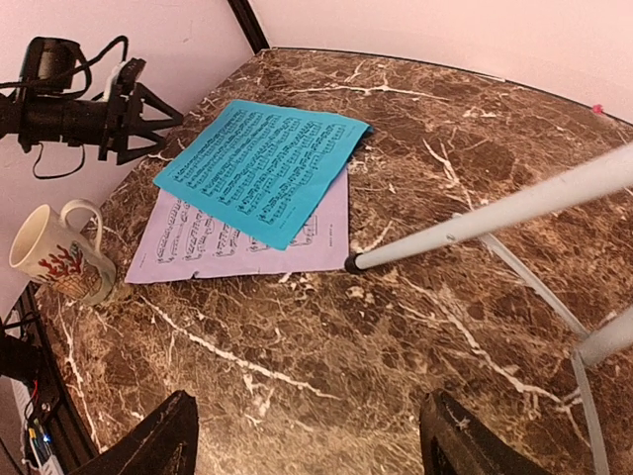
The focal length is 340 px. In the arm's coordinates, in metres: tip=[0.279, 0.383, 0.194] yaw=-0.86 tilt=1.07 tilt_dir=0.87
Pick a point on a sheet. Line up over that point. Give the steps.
Sheet: pixel (262, 165)
Where the gripper would land: (377, 428)
Offset right in the picture ≈ -0.117 m
Offset up in the picture ≈ 0.322 m
Picture right, in the arm's axes = (cos(yaw), sin(yaw)) = (cos(-0.86), sin(-0.86)) = (0.652, -0.758)
Picture up, in the arm's axes = (-sin(yaw), cos(yaw)) = (0.758, 0.652)
Move = offset right × picture right + offset up × picture up = -0.117 × (0.652, -0.758) + 0.322 × (0.758, 0.652) = (0.168, 0.299) m
Goal = tip + move = (0.279, 0.383) + (0.168, 0.299) = (0.447, 0.682) m
Distance to move = √(0.168² + 0.299²) = 0.343 m
Already lined up (within 0.02 m)? 0.343 ≥ 0.02, so no
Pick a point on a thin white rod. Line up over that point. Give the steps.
Thin white rod: pixel (532, 198)
Where the gripper would land: (377, 428)
Offset right in the picture ≈ 0.093 m
Offset up in the picture ≈ 0.069 m
Picture right, in the arm's axes = (cos(yaw), sin(yaw)) = (cos(-0.86), sin(-0.86)) = (0.652, -0.758)
Picture up, in the arm's axes = (-sin(yaw), cos(yaw)) = (0.758, 0.652)
Move = offset right × picture right + offset up × picture up = 0.093 × (0.652, -0.758) + 0.069 × (0.758, 0.652) = (0.113, -0.026) m
Goal = tip + move = (0.279, 0.383) + (0.113, -0.026) = (0.392, 0.357) m
Distance to move = √(0.113² + (-0.026)²) = 0.116 m
Already lined up (within 0.02 m)? 0.116 ≥ 0.02, so no
